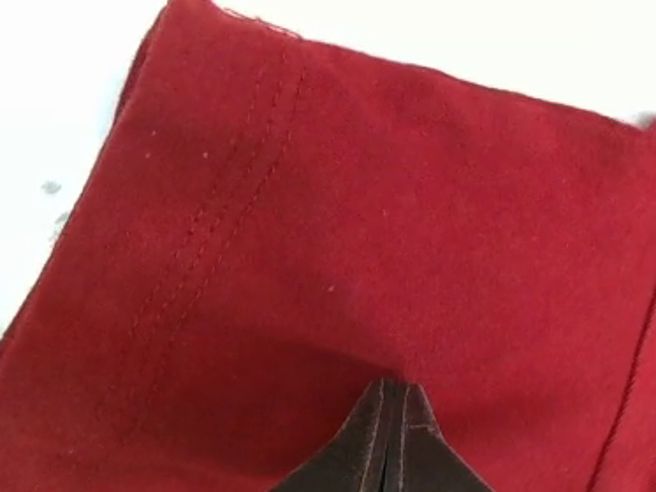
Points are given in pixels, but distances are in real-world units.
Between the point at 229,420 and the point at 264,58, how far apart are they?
72 mm

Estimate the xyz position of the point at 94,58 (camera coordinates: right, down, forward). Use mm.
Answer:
(-39, -31, 126)

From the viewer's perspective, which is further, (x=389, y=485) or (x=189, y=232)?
(x=189, y=232)

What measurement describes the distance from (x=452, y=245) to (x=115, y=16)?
0.239 ft

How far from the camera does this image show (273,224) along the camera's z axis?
0.134 m

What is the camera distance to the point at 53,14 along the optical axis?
124 mm

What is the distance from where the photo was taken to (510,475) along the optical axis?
0.155 m

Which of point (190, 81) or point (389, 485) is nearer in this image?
point (389, 485)

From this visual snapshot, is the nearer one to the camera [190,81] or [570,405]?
[190,81]

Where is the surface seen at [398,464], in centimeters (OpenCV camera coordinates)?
(1.0, 3.1, 9.5)

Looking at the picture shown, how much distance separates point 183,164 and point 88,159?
0.053ft

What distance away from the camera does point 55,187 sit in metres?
0.131

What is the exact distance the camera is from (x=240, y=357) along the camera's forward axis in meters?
0.141

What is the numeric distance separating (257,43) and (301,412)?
0.073 meters

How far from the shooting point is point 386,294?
0.140m

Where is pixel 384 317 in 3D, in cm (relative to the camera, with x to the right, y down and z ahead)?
(1.2, 1.5, 14.1)

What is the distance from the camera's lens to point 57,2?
0.405 ft

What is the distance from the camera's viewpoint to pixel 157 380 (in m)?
0.139

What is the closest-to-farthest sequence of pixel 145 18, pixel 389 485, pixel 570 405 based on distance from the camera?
pixel 389 485, pixel 145 18, pixel 570 405

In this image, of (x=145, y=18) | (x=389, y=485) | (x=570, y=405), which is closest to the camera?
(x=389, y=485)

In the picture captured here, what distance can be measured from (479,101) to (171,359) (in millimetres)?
78

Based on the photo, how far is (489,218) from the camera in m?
0.139

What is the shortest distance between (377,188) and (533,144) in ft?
0.108
